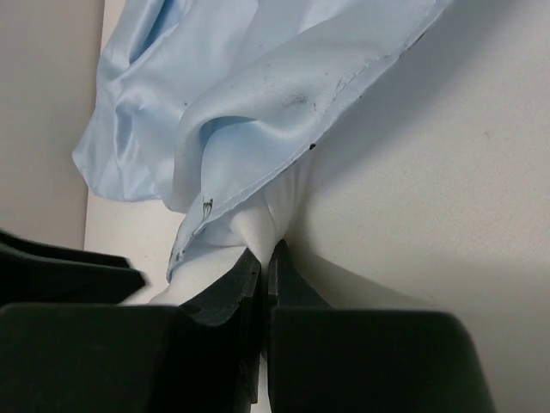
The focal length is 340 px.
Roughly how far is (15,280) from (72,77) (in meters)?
0.514

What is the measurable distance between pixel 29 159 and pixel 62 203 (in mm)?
92

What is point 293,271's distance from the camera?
0.104m

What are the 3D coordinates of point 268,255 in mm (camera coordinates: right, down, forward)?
(-5, 18, 122)

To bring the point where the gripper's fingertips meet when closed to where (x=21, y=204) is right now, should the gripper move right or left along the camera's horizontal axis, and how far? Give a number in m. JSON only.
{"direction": "left", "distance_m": 0.434}

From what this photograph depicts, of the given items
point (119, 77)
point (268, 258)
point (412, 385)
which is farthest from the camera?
point (119, 77)

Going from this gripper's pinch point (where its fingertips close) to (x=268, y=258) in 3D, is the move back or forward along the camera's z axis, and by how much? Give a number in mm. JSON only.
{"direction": "back", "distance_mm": 30}

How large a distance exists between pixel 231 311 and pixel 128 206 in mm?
521

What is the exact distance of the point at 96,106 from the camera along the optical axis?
0.573m

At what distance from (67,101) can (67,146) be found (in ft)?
0.255

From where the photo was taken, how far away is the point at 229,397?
2.38 inches

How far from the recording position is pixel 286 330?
0.032m

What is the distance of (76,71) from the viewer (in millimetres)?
587

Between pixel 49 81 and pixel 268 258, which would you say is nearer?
pixel 268 258

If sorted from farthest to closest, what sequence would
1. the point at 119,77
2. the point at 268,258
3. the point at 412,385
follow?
1. the point at 119,77
2. the point at 268,258
3. the point at 412,385

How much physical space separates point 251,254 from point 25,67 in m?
0.617

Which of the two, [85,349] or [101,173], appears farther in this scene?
[101,173]

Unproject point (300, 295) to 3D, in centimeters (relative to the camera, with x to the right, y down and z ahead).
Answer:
(0.4, 2.3, 8.5)

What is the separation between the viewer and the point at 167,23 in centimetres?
44.8

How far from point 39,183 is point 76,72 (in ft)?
0.671

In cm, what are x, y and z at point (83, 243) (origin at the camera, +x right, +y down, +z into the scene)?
(-38.6, 7.6, 64.8)

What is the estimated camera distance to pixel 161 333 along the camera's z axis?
32 millimetres

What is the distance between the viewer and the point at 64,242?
62.3cm

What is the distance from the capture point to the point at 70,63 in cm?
57.6

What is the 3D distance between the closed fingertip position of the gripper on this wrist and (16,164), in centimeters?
59.2

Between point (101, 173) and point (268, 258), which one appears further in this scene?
point (101, 173)

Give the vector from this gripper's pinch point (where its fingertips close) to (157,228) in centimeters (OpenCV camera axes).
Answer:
(-17.4, 1.6, 33.6)
